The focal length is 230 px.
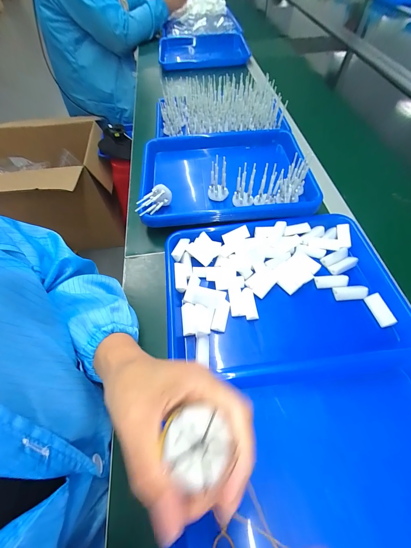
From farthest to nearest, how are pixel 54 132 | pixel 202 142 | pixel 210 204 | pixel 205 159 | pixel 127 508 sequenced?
pixel 54 132 → pixel 205 159 → pixel 202 142 → pixel 210 204 → pixel 127 508

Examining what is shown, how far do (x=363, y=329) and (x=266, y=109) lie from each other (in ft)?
1.821

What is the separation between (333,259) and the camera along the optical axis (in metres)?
0.379

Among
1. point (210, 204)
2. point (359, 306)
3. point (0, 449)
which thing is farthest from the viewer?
point (210, 204)

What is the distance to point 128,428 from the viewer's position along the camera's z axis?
0.480ft

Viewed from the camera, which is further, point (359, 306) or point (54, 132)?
point (54, 132)

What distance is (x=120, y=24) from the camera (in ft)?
2.961

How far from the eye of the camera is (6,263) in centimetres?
16.2

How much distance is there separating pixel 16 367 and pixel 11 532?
0.096 m

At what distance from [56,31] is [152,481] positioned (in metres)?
1.459

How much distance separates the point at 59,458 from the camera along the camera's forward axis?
18.5 cm

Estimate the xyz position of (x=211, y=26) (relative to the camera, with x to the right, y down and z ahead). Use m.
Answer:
(0.025, -1.086, 1.013)

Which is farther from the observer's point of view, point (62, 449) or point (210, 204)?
point (210, 204)

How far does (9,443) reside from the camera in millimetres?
154

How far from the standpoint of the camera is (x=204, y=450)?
12.3 centimetres

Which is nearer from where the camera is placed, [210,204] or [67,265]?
[67,265]

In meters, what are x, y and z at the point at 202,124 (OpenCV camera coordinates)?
(-0.007, -0.388, 0.601)

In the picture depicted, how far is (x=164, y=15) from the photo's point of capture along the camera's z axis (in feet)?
3.082

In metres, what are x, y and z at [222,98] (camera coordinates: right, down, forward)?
(0.043, -0.439, 0.578)

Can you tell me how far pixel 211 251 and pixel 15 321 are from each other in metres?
0.273

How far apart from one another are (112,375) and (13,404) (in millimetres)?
67

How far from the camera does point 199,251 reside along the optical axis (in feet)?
1.272

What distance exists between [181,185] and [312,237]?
26.8 cm
